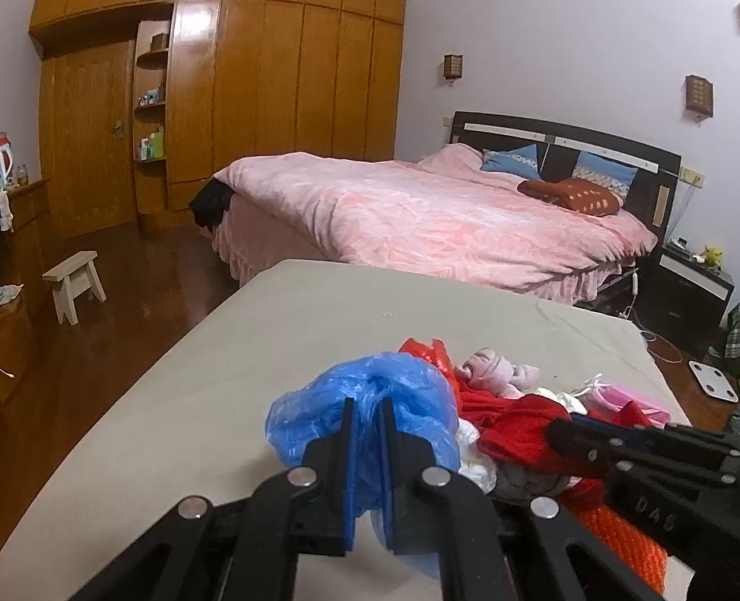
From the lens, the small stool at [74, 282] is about 121 centimetres away.
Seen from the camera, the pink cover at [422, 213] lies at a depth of 76 centimetres.
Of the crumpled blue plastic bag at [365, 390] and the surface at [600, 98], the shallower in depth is the crumpled blue plastic bag at [365, 390].
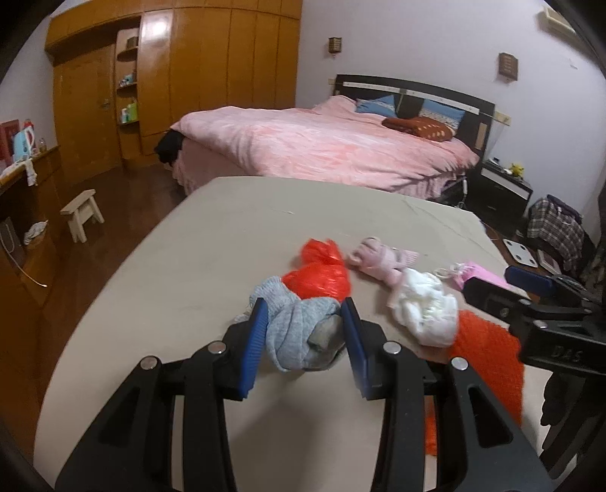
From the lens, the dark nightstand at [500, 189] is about 129 centimetres away.
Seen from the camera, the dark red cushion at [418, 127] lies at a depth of 132 centimetres.
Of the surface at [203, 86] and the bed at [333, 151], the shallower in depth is the bed at [333, 151].
